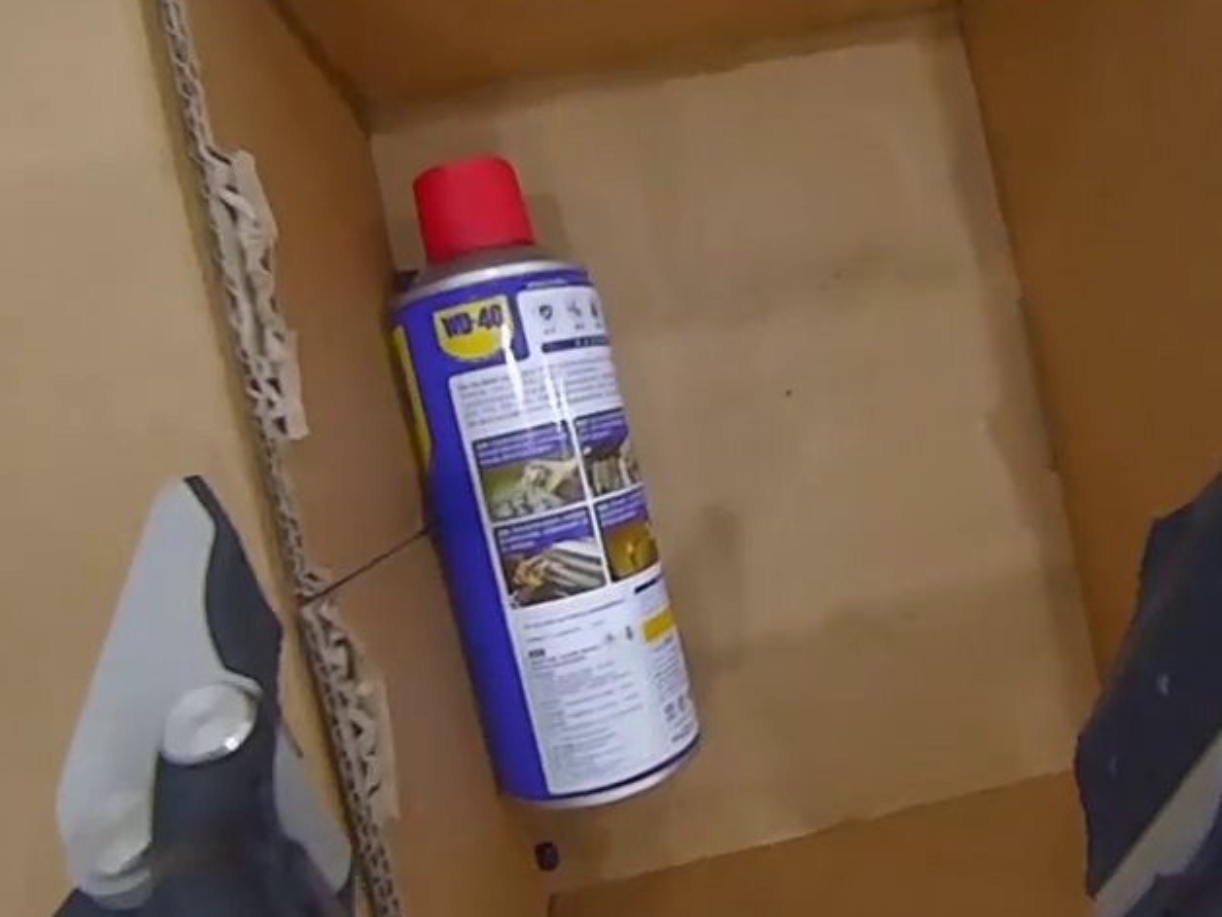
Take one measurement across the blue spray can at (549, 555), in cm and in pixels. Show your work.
Actual size ≈ 19.3 cm
Opposite edges: (456, 162), (608, 804)
Size in the image = sqrt((608 - 456)^2 + (804 - 162)^2) = 660 px
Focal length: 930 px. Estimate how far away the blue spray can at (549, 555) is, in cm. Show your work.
Distance = focal length * actual size / size in the image = 930 * 19.3 / 660 = 27.2 cm
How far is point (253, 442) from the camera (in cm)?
17.2
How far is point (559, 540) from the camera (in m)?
0.264
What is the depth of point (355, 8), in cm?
24.9
